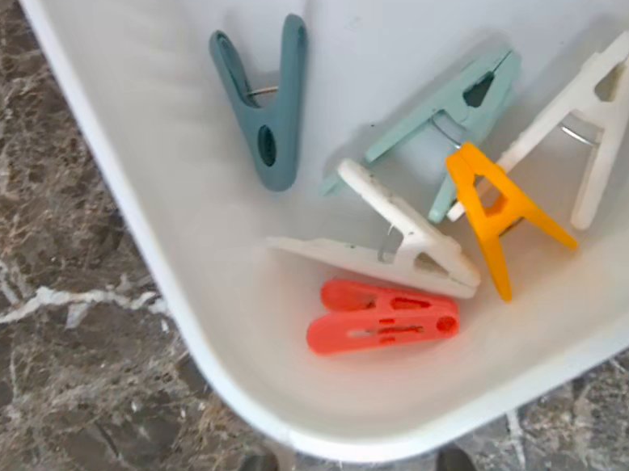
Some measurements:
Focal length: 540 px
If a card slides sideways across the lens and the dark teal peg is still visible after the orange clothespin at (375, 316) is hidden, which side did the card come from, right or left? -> right
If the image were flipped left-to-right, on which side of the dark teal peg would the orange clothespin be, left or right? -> left
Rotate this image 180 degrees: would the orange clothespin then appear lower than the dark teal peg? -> no
